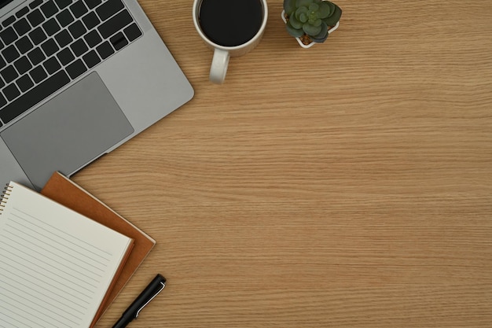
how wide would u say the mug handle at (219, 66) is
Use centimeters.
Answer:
1.7 centimeters wide.
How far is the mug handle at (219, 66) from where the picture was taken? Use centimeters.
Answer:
Approximately 80.0 centimeters.
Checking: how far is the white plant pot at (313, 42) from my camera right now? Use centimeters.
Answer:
I'd say 83.9 centimeters.
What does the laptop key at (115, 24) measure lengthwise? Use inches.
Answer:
It's 1.5 inches long.
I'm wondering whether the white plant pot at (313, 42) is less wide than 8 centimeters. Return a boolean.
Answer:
True
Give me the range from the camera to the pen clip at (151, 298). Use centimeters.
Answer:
It's 84.7 centimeters away.
